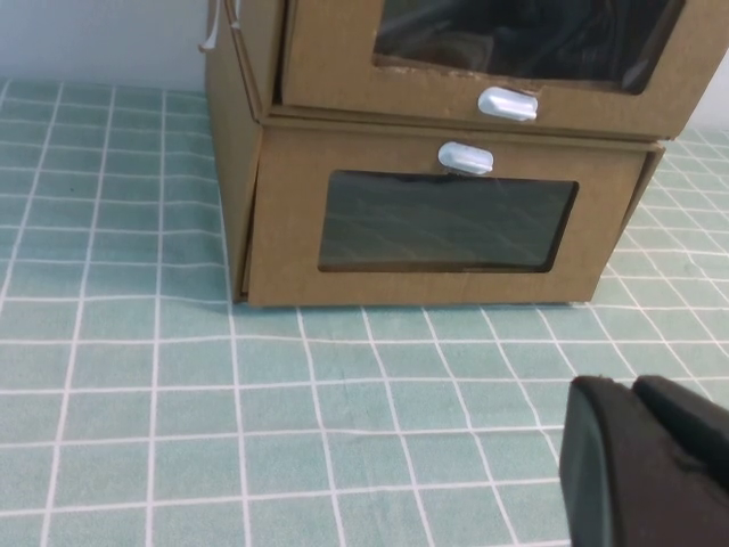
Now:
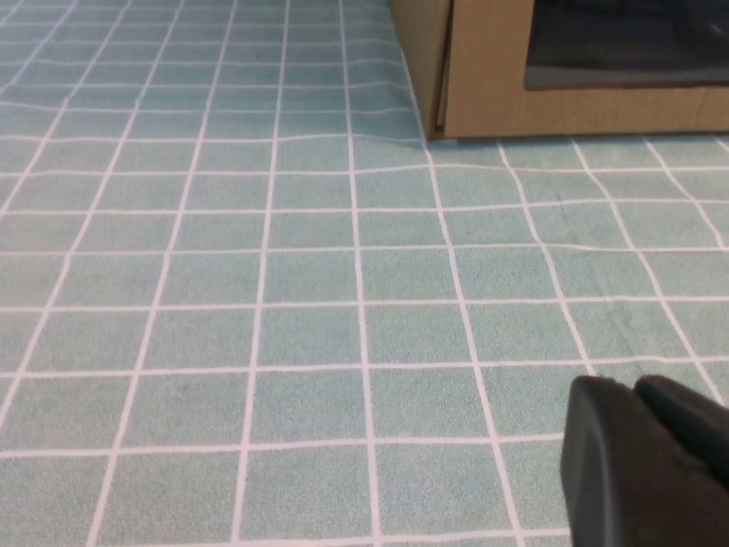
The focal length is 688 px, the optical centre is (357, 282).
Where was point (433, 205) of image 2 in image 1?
[231, 382]
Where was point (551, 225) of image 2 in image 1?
[334, 405]
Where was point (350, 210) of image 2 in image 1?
[150, 388]
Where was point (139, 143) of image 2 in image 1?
out of view
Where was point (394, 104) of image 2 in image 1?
[205, 257]
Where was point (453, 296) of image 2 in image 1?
[238, 492]
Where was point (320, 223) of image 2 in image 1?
[119, 406]
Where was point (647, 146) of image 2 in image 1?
[424, 315]
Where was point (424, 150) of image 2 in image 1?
[228, 317]
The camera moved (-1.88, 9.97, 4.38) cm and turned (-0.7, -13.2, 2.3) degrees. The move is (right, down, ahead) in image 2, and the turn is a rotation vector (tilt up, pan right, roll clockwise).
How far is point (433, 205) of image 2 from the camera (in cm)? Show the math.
In image 1: (231, 382)
Lens distortion: small
With the camera's turn undone = (231, 382) rotated by (0.7, 13.2, -2.3) degrees = (395, 374)
Shift in y = 374 - 205 = 169 px
Pixels from centre = 374 - 282 = 92 px
Depth = (focal length * move down - pixels from centre * move ahead) / shift = (688 * 9.97 - 92 * 4.38) / 169 = (6859.36 - 402.96) / 169 = 6456.4 / 169 = 38.2 cm
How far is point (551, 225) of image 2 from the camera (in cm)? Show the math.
In image 1: (334, 405)
Lens distortion: small
With the camera's turn undone = (334, 405) rotated by (0.7, 13.2, -2.3) degrees = (499, 396)
Shift in y = 396 - 225 = 171 px
Pixels from centre = 396 - 282 = 114 px
Depth = (focal length * move down - pixels from centre * move ahead) / shift = (688 * 9.97 - 114 * 4.38) / 171 = (6859.36 - 499.32) / 171 = 6360.04 / 171 = 37.2 cm
